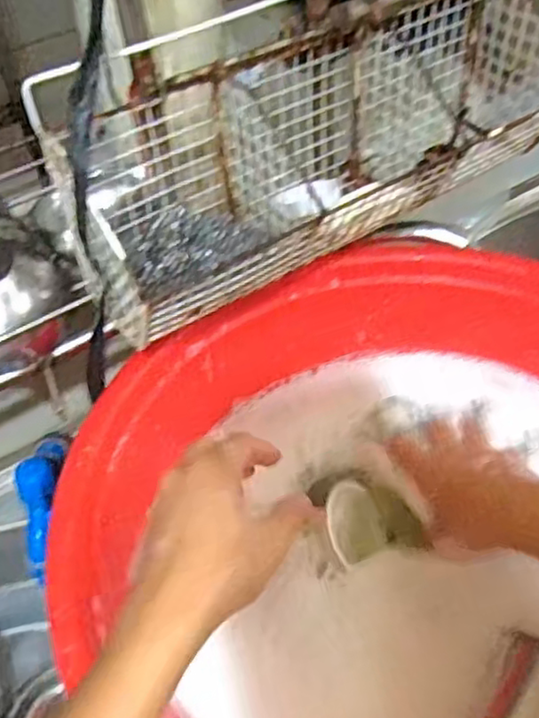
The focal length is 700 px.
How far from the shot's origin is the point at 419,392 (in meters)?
0.59

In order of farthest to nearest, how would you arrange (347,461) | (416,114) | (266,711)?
1. (347,461)
2. (416,114)
3. (266,711)

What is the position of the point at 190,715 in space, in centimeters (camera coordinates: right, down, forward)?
(-4.8, 21.7, 41.6)

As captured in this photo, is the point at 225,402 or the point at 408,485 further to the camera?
the point at 225,402

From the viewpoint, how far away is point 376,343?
603mm

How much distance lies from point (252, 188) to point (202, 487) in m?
0.23

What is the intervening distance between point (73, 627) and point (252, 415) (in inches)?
9.49

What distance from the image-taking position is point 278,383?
594 millimetres

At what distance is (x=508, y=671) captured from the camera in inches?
16.35

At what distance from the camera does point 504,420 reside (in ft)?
1.84

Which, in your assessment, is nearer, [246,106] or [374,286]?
[246,106]

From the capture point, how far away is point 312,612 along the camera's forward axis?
46.6 centimetres

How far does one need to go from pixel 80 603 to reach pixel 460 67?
0.51 meters

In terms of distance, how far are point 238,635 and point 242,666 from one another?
19mm

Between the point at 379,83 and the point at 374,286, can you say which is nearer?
the point at 379,83

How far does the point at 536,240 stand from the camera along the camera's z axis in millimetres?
926

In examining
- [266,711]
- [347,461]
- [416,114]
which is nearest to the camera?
[266,711]

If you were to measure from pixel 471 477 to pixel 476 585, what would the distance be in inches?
3.01

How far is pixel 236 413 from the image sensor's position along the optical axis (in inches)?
22.57

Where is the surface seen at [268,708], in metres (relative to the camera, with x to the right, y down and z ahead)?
(-0.001, 0.216, 0.423)

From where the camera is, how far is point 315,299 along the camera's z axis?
1.860 feet

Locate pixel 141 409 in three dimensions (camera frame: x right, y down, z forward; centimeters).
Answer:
(-9.0, 3.6, 48.8)

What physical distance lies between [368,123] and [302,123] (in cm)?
5.4
